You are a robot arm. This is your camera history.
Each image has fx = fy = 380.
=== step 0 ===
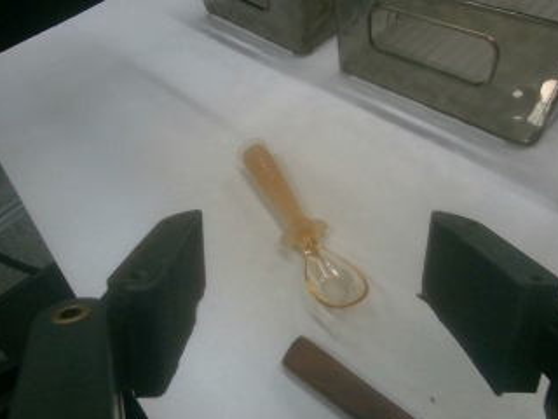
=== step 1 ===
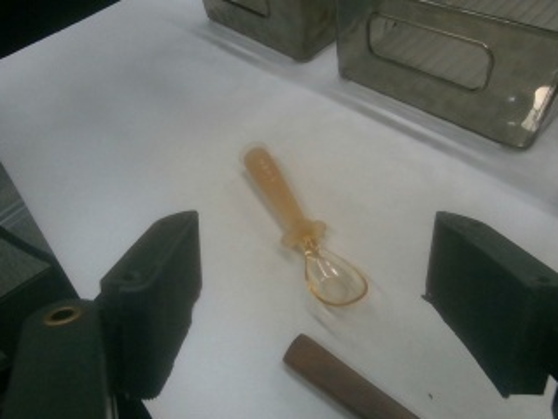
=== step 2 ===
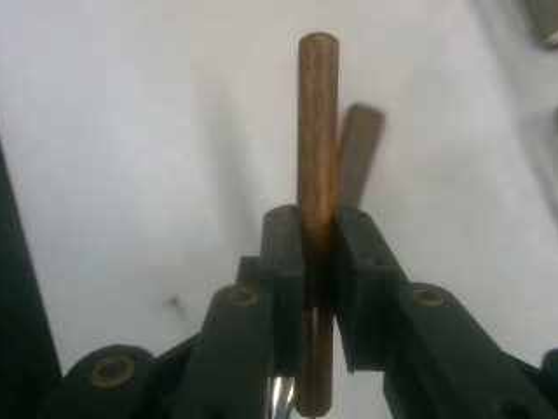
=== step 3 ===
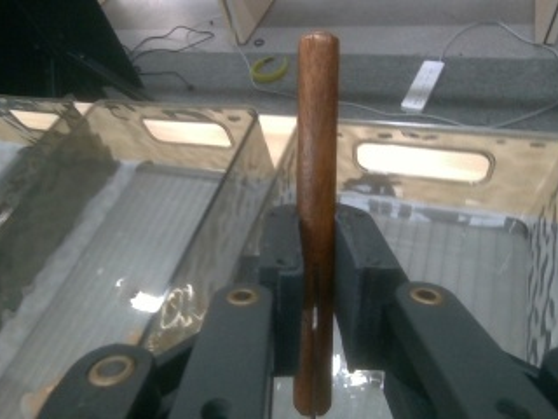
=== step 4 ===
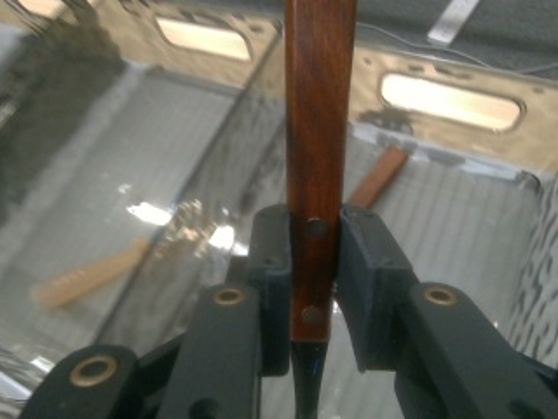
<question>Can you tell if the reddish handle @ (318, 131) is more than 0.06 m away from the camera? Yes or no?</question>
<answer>yes</answer>
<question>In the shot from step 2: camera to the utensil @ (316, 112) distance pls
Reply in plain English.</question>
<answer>The estimated depth of the utensil @ (316, 112) from the camera is 0.088 m.</answer>
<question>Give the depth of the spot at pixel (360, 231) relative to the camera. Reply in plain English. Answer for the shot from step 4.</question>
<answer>The distance between the lens and the spot at pixel (360, 231) is 0.083 m.</answer>
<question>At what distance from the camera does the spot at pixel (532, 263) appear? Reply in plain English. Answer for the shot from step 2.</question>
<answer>The camera is separated from the spot at pixel (532, 263) by 0.171 m.</answer>
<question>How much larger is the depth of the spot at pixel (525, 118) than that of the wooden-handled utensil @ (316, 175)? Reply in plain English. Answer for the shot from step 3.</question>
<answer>The camera's distance to the spot at pixel (525, 118) is greater than its distance to the wooden-handled utensil @ (316, 175) by 1.058 m.</answer>
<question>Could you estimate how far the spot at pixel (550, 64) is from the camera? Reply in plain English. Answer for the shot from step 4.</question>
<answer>The camera sees the spot at pixel (550, 64) at a depth of 1.084 m.</answer>
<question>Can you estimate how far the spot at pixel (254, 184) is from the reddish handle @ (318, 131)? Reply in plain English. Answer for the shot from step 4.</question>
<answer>The reddish handle @ (318, 131) and the spot at pixel (254, 184) are 0.184 m apart.</answer>
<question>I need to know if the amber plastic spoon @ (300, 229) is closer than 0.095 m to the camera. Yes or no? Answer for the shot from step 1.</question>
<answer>no</answer>
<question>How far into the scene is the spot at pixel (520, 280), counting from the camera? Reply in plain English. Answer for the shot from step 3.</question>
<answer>The distance between the lens and the spot at pixel (520, 280) is 0.234 m.</answer>
